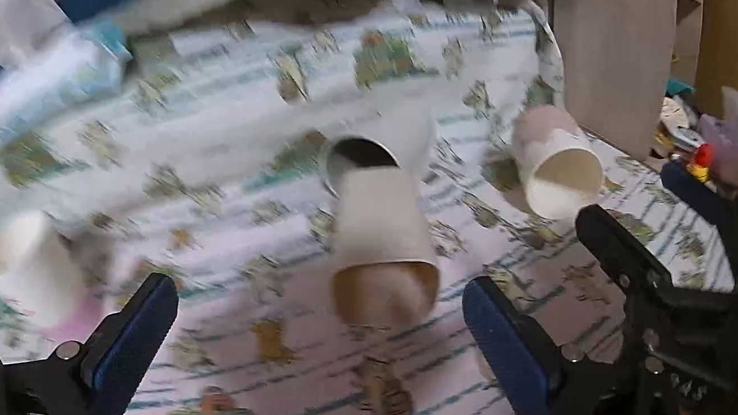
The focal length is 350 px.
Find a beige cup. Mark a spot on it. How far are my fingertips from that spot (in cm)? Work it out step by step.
Where the fingertips would meet: pixel (316, 267), depth: about 13.1 cm
Beige cup: pixel (383, 252), depth: about 19.5 cm
Ahead = object depth - fingertip depth = 19.5 - 13.1 = 6.4 cm
Right of the fingertips: about 3.8 cm
Down from the fingertips: about 0.9 cm
Distance = sqrt(ahead^2 + right^2 + down^2) = sqrt(6.4^2 + 3.8^2 + 0.9^2) = 7.5 cm
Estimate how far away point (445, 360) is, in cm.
19.3
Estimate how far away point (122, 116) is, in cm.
28.4
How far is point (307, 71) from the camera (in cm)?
32.4
